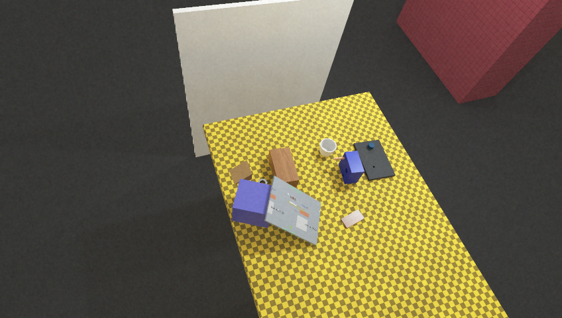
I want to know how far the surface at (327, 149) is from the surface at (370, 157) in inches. approximately 5.6 inches
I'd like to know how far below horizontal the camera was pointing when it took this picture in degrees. approximately 58 degrees
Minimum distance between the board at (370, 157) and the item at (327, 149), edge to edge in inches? approximately 3.0 inches
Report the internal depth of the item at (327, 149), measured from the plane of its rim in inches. approximately 1.3 inches
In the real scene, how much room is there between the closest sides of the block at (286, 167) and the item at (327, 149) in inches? approximately 3.9 inches
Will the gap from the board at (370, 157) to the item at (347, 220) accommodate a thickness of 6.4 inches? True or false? false
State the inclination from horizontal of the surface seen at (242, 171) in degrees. approximately 32 degrees
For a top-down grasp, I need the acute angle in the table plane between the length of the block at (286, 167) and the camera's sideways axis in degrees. approximately 76 degrees
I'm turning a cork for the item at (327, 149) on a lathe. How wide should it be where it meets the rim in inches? approximately 1.8 inches
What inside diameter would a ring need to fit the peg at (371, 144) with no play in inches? approximately 0.8 inches
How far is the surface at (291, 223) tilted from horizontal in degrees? approximately 34 degrees
